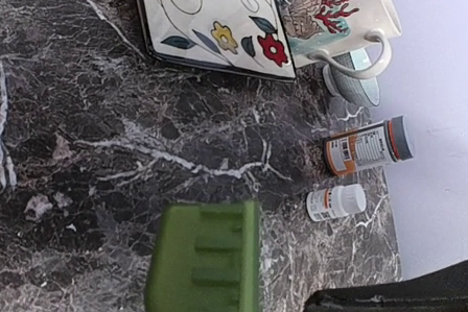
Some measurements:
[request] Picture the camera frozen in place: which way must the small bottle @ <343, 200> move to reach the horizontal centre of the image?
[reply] left
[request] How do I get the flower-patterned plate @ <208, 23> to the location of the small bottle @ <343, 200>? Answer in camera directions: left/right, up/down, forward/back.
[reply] 13.7 centimetres right, 16.3 centimetres down, 3.7 centimetres forward
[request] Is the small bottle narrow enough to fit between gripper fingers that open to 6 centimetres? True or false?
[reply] true
